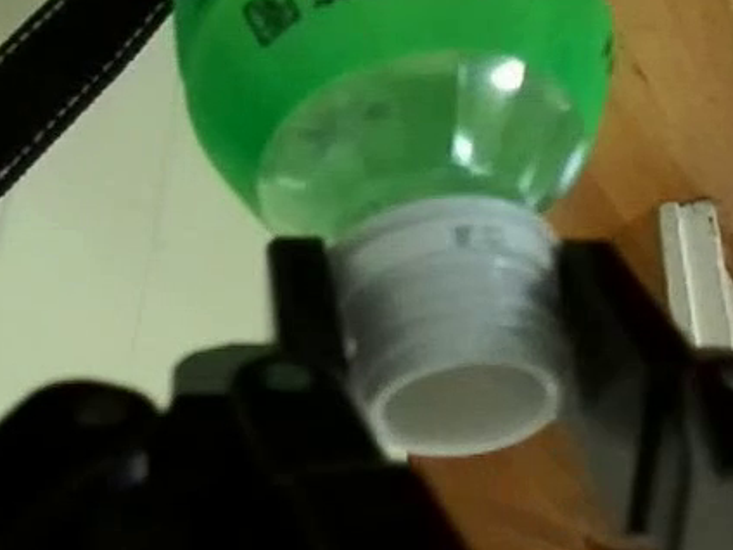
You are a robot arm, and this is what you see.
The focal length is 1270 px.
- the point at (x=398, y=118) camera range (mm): 165
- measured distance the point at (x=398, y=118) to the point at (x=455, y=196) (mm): 13
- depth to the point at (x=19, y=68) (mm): 371
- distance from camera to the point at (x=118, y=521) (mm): 113
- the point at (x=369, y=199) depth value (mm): 167
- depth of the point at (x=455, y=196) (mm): 161
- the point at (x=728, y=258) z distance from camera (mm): 1687
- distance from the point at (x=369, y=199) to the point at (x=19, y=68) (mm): 235
